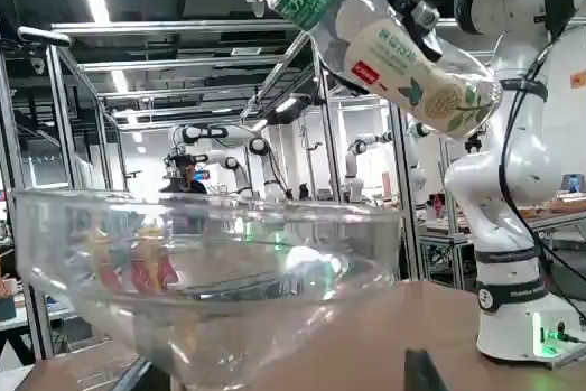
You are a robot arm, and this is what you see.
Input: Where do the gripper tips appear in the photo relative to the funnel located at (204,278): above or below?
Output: below
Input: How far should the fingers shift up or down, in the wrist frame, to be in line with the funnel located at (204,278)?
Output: up by 41 mm
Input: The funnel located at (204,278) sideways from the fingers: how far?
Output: left by 17 mm
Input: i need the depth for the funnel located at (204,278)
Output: 107 mm
